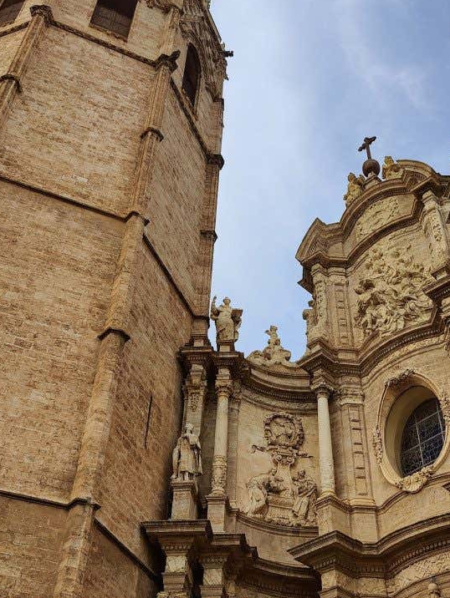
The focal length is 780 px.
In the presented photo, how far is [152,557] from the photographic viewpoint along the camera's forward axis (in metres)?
12.5

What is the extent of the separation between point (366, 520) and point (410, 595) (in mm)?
1707

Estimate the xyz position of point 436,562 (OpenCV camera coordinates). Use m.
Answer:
(3.23, 4.03, 11.91)

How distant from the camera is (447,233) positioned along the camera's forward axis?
1576 cm

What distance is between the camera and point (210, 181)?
21.0 m

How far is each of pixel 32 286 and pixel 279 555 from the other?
6.31 m

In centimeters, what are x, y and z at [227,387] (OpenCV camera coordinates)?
(6, 173, 1543)

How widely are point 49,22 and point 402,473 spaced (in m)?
13.0

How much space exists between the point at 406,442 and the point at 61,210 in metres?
7.80

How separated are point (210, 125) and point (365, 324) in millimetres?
9146

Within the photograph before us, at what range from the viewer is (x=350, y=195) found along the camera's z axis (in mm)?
19287

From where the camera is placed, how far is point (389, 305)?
15.9 metres

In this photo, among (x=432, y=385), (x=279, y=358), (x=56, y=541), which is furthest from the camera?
(x=279, y=358)

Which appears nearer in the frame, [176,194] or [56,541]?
[56,541]

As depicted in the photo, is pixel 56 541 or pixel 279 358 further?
pixel 279 358

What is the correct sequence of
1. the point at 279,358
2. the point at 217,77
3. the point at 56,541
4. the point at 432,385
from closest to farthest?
the point at 56,541 < the point at 432,385 < the point at 279,358 < the point at 217,77

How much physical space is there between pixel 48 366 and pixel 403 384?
6518 millimetres

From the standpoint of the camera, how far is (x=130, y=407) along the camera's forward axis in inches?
513

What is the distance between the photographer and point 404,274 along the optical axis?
16.0 metres

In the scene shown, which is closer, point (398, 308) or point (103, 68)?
point (398, 308)

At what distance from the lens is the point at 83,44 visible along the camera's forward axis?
740 inches

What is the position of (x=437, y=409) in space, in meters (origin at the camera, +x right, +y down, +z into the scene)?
(3.88, 2.03, 14.23)

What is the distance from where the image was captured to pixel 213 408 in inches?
610
